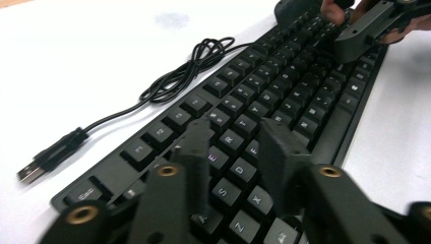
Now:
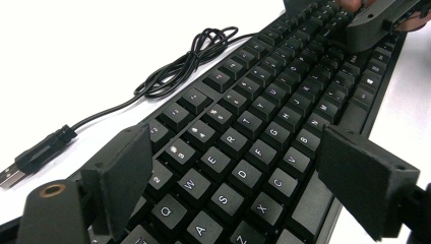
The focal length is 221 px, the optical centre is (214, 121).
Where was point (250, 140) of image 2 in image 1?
[246, 140]
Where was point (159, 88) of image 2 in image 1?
[162, 94]
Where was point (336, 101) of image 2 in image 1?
[324, 105]
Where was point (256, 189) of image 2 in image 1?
[252, 183]
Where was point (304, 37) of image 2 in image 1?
[295, 47]
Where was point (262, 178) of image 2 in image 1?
[257, 173]
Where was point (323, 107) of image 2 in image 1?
[312, 111]
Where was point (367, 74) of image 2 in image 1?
[352, 81]
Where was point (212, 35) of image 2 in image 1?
[211, 44]
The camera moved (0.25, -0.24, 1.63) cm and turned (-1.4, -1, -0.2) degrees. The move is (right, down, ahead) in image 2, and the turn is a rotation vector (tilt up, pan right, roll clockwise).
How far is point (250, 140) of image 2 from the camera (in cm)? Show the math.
In image 1: (246, 140)
Lens distortion: small
With the camera's turn undone = (246, 140) rotated by (1.4, 1, 0.2) degrees = (250, 135)
Shift in y = 135 - 140 = -5 px, too small to triangulate
Depth ≈ 14.4 cm
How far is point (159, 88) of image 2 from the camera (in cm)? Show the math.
In image 1: (162, 94)
Lens distortion: small
With the camera's turn undone = (162, 94) rotated by (1.4, 1, 0.2) degrees = (166, 88)
Shift in x = 166 - 159 = 7 px, too small to triangulate
Depth ≈ 17.3 cm
